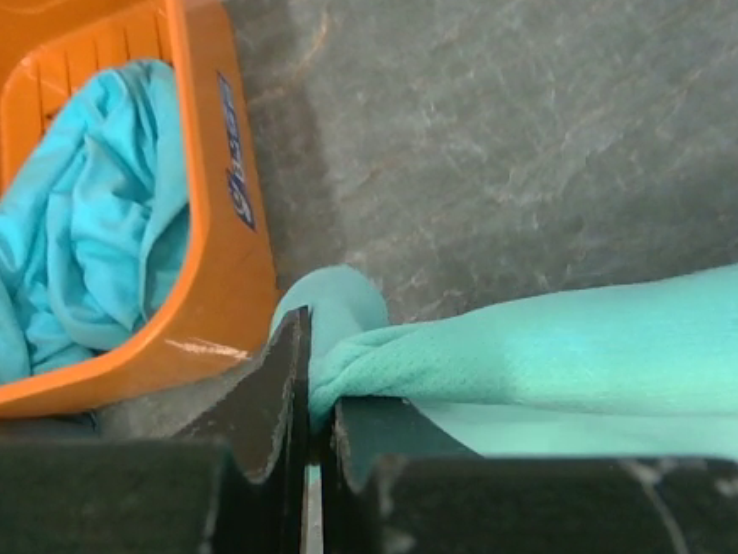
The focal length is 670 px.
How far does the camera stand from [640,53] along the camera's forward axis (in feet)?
1.573

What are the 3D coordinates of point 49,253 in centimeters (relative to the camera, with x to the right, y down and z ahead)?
(-22.6, -1.7, 45.4)

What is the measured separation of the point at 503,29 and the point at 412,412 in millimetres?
481

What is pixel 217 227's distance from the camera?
1.183 ft

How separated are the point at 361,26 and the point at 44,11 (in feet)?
0.935

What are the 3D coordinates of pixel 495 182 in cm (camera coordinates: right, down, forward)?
(9.0, -6.9, 48.3)

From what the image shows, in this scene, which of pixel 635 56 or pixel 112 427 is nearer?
pixel 635 56

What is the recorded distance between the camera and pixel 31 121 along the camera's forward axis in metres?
0.583

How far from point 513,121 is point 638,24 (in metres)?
0.114

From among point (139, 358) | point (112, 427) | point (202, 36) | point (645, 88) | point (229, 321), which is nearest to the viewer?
point (139, 358)

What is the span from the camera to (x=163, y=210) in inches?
17.53

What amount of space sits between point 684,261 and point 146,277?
0.355m

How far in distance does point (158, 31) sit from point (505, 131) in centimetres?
31.7

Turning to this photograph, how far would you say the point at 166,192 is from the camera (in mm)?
456

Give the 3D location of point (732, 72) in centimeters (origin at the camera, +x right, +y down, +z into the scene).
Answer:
(24.8, -14.0, 46.0)

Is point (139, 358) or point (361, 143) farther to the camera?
point (361, 143)

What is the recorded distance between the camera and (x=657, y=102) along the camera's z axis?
1.534 ft

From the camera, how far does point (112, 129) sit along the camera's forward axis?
492mm

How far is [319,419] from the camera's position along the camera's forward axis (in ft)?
0.281

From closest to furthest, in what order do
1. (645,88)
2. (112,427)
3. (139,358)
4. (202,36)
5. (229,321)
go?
(139,358) < (229,321) < (202,36) < (645,88) < (112,427)

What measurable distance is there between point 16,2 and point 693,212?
0.565 metres

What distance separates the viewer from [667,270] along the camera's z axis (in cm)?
44.0

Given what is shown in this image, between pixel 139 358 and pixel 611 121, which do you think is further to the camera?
pixel 611 121
